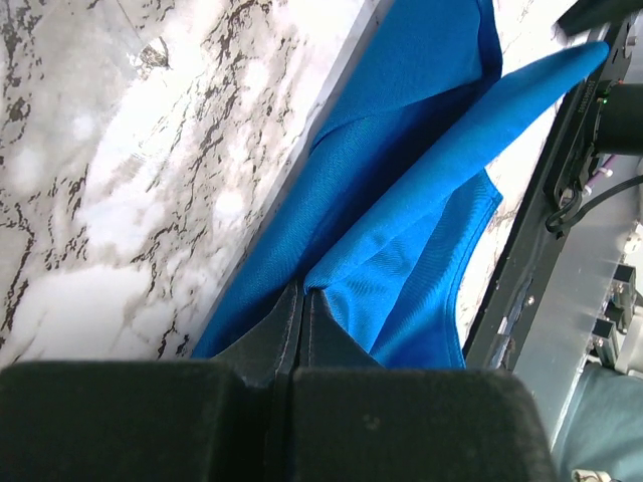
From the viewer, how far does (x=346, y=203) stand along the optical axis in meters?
0.150

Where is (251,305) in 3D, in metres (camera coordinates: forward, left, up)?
(0.132, 0.024, -0.020)

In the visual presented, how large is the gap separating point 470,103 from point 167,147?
0.140 m

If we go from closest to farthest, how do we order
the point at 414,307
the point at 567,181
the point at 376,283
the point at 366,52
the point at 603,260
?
the point at 366,52 < the point at 376,283 < the point at 414,307 < the point at 567,181 < the point at 603,260

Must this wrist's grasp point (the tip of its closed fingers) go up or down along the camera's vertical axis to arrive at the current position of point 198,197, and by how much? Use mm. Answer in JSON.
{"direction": "up", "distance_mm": 33}

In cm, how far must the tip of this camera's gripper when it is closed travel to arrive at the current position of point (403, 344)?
8.5

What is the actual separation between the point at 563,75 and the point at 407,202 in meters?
0.075

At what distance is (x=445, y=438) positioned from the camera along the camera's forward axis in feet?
0.097

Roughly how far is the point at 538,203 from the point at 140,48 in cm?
33.7

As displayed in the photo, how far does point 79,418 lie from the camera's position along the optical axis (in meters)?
0.031

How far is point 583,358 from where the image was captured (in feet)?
2.285

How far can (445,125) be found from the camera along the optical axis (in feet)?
0.586

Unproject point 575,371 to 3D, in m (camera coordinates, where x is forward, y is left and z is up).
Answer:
(0.675, -0.436, -0.217)

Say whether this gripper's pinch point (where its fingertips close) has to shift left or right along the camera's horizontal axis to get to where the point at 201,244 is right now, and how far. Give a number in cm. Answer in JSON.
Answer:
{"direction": "left", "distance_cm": 3.2}

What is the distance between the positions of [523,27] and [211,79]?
0.722ft

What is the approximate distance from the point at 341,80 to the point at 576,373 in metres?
0.753

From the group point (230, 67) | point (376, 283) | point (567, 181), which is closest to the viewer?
point (230, 67)

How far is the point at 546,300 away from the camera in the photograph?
0.430 m

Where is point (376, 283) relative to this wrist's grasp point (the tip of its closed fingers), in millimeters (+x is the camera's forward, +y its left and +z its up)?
(25, -29, 2)

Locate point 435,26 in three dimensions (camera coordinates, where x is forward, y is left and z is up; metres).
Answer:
(0.153, -0.044, 0.086)

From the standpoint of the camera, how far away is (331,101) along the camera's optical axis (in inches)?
5.73

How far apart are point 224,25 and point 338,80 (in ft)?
0.158

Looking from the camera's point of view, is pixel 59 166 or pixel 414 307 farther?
pixel 414 307

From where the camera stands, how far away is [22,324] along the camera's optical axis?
94 mm

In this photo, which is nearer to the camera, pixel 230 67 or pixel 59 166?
pixel 59 166

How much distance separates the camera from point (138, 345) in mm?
116
